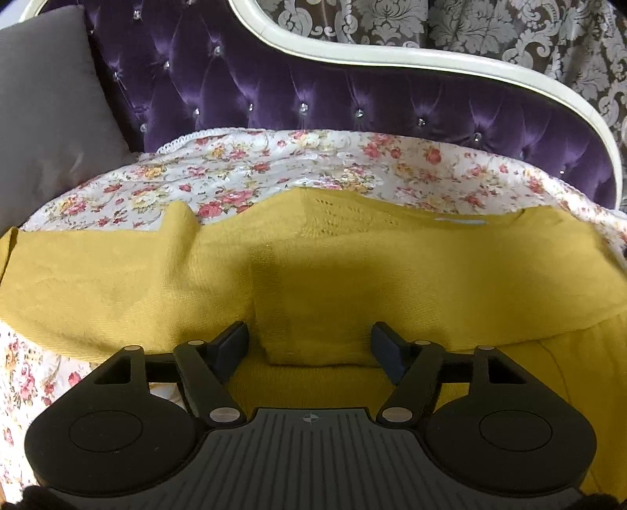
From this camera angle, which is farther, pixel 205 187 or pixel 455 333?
pixel 205 187

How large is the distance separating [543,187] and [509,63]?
8.33 inches

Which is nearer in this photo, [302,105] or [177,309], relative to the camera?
[177,309]

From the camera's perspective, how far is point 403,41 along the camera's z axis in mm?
358

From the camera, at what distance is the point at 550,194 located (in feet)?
1.049

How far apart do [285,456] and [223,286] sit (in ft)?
0.410

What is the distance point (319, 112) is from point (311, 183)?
221 millimetres

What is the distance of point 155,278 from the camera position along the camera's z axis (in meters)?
0.157

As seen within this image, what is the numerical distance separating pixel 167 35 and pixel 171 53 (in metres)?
0.039

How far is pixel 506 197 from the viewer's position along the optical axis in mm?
292

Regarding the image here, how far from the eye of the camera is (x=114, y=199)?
0.265m

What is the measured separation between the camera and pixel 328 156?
330 mm

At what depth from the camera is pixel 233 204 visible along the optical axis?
25.2 cm

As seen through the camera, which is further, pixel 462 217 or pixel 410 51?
pixel 410 51

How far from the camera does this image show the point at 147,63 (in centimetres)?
36.2

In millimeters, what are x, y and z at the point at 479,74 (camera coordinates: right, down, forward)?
(267, -292, 330)

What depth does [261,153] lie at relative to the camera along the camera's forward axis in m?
0.360

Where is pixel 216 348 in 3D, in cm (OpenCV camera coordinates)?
(-3.5, 3.3, 10.3)

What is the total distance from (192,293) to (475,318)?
0.164m

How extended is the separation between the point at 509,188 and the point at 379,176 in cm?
19.2

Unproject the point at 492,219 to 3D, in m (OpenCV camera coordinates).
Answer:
(0.177, -0.040, 0.240)

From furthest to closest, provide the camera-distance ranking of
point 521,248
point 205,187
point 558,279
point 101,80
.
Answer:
point 101,80 > point 205,187 > point 521,248 > point 558,279

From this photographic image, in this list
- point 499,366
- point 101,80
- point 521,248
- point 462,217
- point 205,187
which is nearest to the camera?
point 499,366
